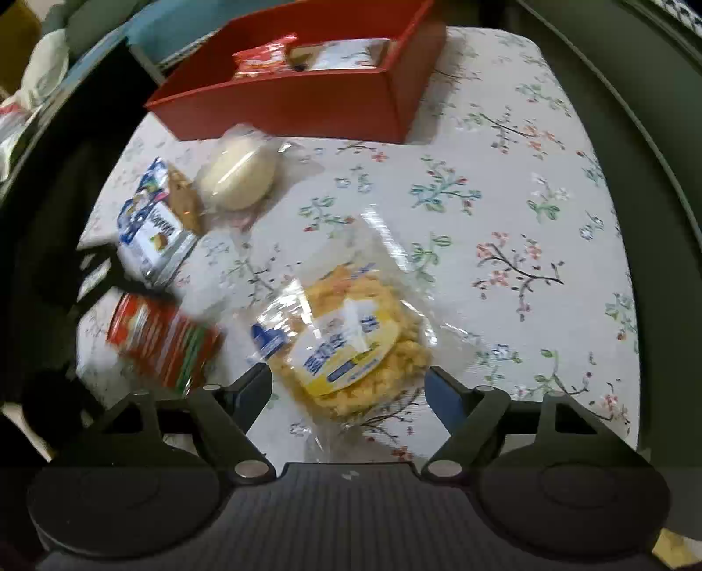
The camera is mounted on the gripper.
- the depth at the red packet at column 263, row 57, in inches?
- Its depth is about 11 inches.
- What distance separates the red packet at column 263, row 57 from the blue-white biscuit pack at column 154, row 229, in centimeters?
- About 22 centimeters apart.
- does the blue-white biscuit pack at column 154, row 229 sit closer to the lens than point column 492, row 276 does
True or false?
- False
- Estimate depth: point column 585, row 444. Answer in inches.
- It's about 2 inches away.
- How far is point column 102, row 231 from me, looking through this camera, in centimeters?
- 32 centimeters from the camera.
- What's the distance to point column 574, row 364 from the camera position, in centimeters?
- Approximately 15 centimeters.
